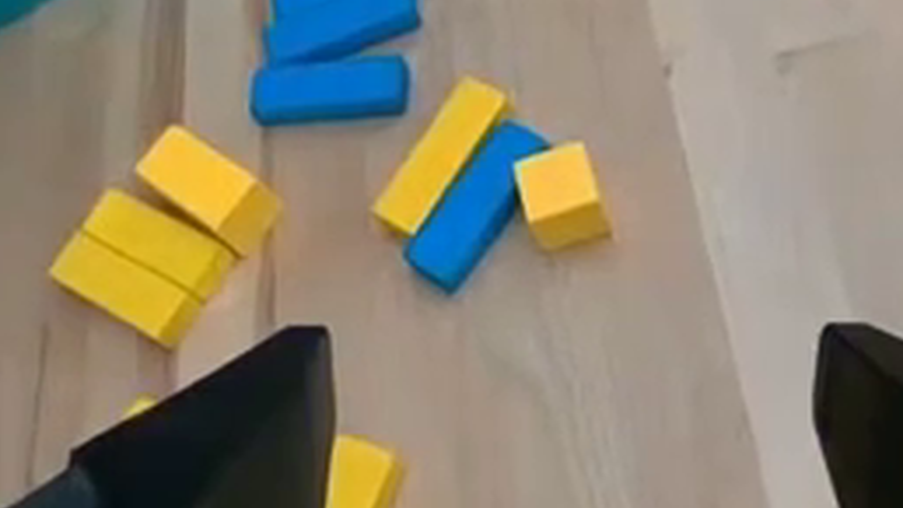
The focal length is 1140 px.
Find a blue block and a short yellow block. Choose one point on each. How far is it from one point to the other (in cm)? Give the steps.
Blue block: pixel (453, 239), depth ≈ 46.9 cm
Short yellow block: pixel (197, 180), depth ≈ 50.7 cm
Gap in the image plane ≈ 11.8 cm
Depth gap = 50.7 - 46.9 = 3.8 cm
Straight-line distance = √(gap in the image plane² + depth gap²) = √(11.8² + 3.8²) = 12.4 cm
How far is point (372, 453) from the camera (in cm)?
43.5
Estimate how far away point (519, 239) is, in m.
0.477
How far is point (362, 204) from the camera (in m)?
0.508
